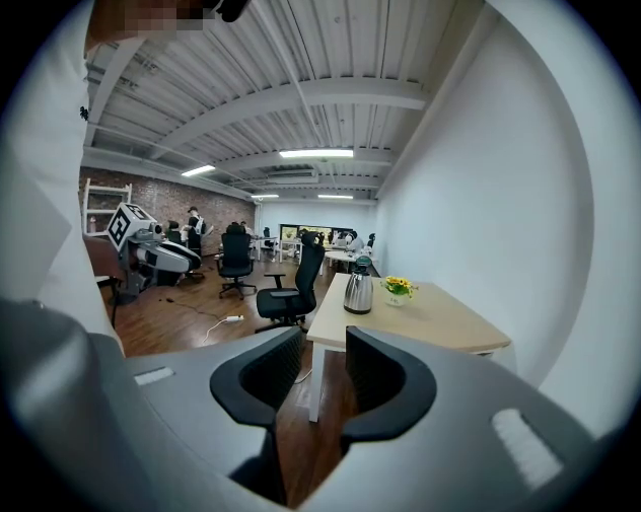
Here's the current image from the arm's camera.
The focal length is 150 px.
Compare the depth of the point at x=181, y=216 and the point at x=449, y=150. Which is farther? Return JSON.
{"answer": "point at x=181, y=216"}
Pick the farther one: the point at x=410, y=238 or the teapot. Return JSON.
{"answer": "point at x=410, y=238"}
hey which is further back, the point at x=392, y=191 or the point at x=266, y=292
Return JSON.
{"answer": "point at x=392, y=191"}
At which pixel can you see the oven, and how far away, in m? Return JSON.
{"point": null, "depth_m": null}
